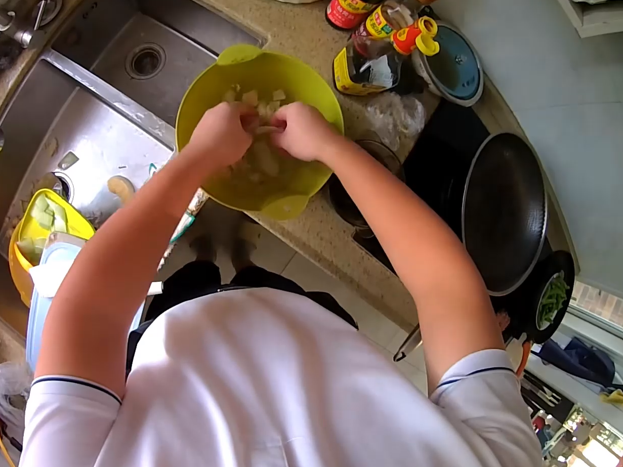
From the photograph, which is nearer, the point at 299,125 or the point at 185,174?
the point at 185,174

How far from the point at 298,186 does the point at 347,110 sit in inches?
7.44

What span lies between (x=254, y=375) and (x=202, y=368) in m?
0.052

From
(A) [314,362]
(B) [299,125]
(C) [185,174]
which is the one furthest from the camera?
(B) [299,125]

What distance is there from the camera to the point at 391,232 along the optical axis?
35.3cm

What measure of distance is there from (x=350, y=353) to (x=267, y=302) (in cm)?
12.0

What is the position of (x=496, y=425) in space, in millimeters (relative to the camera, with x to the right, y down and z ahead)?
(159, 151, 185)

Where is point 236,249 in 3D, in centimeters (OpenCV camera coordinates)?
(-30.9, 6.4, 126.2)

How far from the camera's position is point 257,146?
48.8cm

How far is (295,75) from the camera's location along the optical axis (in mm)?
428

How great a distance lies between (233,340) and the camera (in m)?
0.300

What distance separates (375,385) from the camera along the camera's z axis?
24.7cm

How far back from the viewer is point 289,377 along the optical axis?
0.835 ft

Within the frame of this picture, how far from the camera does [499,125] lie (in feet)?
2.128

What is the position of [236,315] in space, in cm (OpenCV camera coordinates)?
(-8.4, 9.4, 33.9)

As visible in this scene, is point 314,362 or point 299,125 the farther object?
point 299,125

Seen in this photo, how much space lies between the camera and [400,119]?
1.779 feet

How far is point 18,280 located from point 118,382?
1.968ft

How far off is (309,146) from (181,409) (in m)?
0.330

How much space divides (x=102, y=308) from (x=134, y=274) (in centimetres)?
5.4

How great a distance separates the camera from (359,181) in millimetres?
360

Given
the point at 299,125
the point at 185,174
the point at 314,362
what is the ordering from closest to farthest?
the point at 314,362 < the point at 185,174 < the point at 299,125
